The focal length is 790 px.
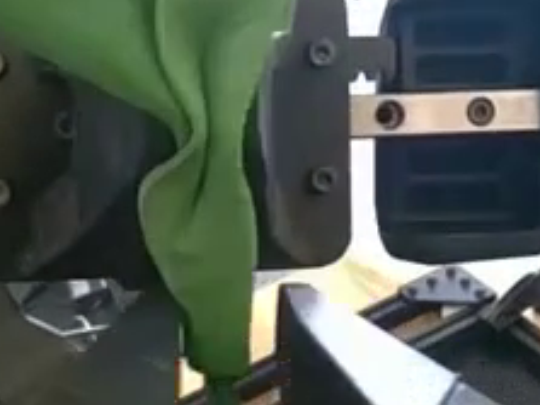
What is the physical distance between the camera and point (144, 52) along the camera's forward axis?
108 mm

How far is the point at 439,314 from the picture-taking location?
686mm

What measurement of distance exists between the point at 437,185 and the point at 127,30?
0.304 ft

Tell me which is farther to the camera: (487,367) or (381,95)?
(487,367)

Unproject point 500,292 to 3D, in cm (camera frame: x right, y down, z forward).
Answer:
(18.9, 7.4, 68.8)

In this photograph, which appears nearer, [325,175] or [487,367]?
[325,175]

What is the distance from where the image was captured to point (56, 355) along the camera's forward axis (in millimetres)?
535

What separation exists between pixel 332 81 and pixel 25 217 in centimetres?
6.4

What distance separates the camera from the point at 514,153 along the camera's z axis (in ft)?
0.591

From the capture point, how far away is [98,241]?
0.141 metres

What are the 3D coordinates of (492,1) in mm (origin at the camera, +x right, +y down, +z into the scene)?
(48, -44, 177)

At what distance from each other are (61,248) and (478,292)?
589 millimetres

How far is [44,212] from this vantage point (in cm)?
14.6

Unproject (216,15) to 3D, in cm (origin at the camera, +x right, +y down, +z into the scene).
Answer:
(-0.7, -2.5, 10.6)

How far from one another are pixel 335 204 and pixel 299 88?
0.023m

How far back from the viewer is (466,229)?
17.6cm

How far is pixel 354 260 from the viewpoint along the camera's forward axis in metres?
0.796

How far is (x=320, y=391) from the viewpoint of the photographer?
8.7 centimetres

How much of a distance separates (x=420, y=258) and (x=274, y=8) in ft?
0.276
